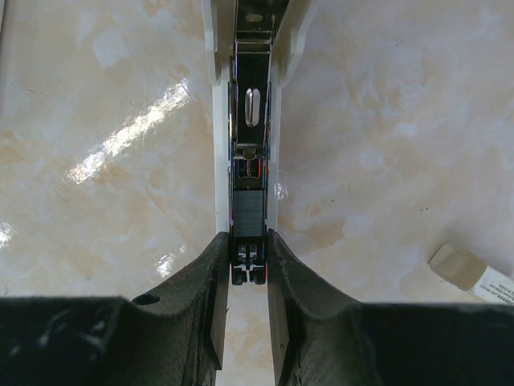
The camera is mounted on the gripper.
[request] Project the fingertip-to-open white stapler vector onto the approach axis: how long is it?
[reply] 1.2 centimeters
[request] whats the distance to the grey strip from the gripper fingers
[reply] 2.0 centimeters
